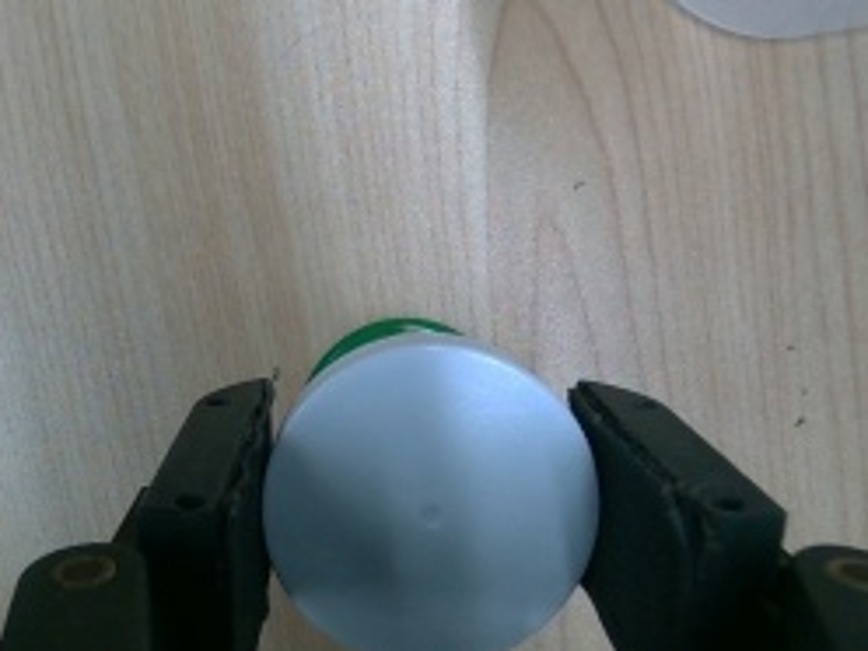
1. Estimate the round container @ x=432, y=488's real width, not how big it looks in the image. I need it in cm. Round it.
4
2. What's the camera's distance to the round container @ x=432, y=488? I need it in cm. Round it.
9
